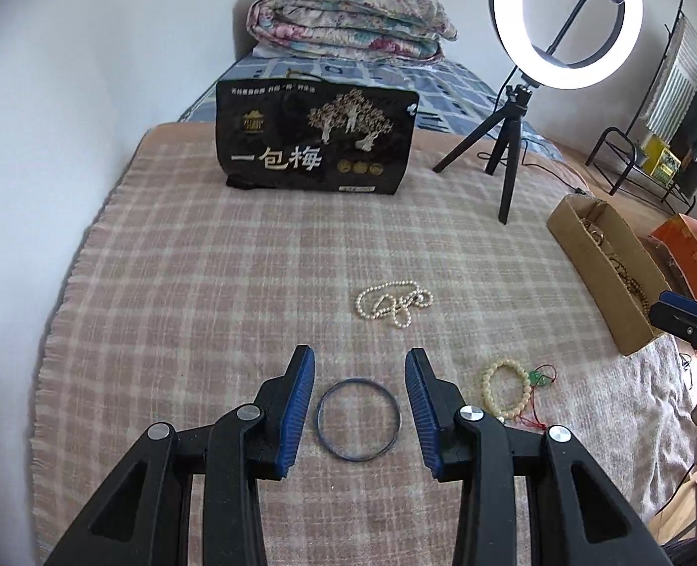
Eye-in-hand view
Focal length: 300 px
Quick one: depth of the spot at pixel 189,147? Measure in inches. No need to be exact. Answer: about 16 inches
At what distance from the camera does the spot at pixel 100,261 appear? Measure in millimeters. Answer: about 270 millimeters
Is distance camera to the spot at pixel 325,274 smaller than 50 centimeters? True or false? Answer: true
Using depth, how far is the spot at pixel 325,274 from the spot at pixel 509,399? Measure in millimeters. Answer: about 222 millimeters
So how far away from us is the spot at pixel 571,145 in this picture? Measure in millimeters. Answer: about 1602 millimeters
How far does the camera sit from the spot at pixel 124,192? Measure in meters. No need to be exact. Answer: about 0.34 meters
